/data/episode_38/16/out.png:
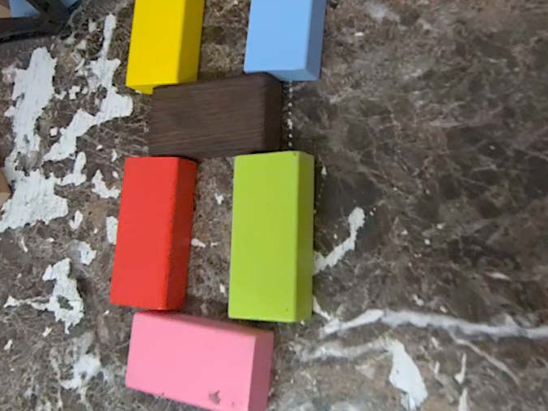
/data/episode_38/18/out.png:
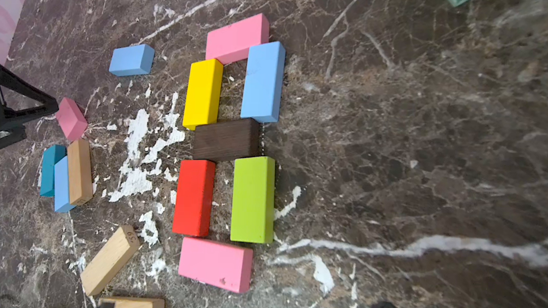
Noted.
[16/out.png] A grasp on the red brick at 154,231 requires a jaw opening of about 1.3 inches.
